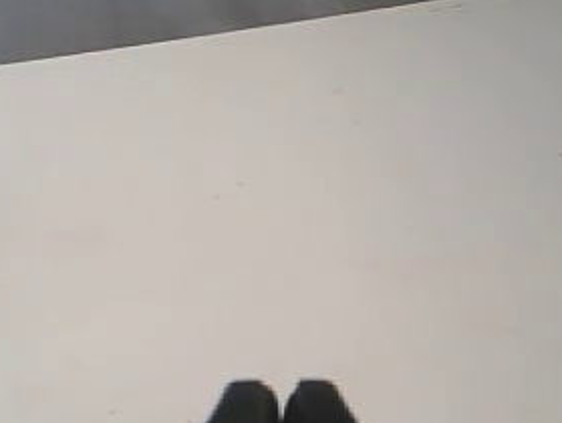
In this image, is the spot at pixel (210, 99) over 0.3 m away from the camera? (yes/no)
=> Yes
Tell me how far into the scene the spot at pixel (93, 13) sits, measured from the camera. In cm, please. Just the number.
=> 81.5
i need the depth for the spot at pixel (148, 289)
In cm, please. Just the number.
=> 45.4
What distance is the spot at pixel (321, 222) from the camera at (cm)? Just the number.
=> 48.1
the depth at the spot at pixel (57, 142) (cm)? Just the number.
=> 58.7
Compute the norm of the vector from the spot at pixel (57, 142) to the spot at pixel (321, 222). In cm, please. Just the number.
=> 19.1
